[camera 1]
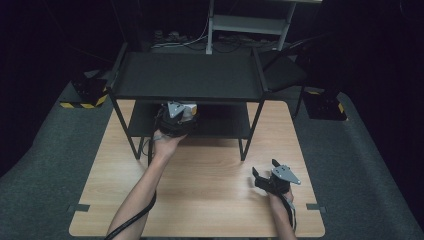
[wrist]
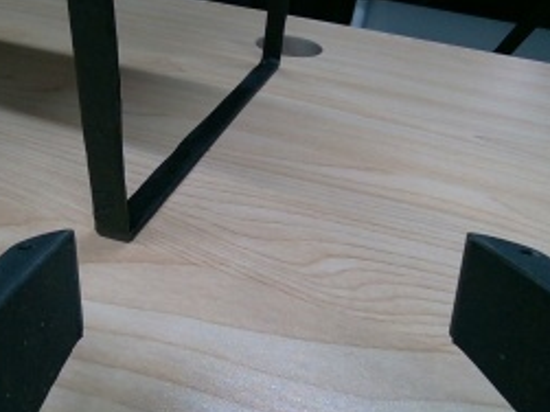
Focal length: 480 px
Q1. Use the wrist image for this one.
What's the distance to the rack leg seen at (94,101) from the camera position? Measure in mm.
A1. About 202 mm

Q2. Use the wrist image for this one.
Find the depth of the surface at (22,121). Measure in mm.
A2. About 322 mm

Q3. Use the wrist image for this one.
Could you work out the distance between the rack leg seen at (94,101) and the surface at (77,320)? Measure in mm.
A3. About 127 mm

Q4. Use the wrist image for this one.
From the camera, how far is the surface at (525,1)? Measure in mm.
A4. About 949 mm

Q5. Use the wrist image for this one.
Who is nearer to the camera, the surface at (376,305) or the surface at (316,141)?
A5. The surface at (376,305)

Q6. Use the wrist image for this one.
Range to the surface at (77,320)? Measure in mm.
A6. About 103 mm

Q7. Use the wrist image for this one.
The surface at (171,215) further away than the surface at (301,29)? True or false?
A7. False

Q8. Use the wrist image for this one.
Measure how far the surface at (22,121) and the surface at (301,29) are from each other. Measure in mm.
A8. About 370 mm

